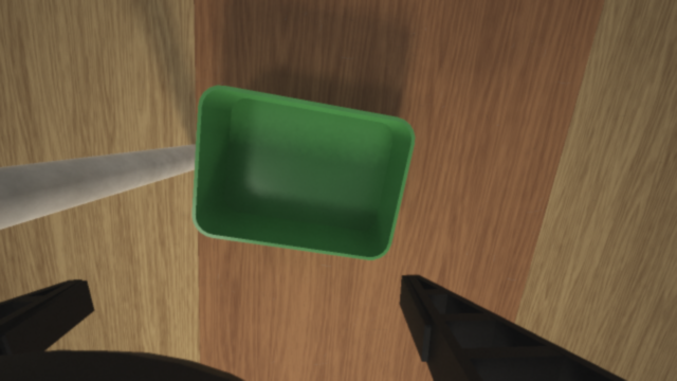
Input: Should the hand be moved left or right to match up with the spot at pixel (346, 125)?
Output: Right.
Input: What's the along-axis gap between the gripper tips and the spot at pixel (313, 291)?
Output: Roughly 28.0 cm.
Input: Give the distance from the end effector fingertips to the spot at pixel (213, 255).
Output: Roughly 34.2 cm.
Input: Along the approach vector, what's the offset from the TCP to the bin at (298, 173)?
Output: Roughly 28.1 cm.
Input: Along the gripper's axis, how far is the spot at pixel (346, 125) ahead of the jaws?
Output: Roughly 28.2 cm.
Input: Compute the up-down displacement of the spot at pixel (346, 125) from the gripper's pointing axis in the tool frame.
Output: 5.3 cm up.
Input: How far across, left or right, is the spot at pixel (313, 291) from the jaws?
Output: 0.3 cm right.
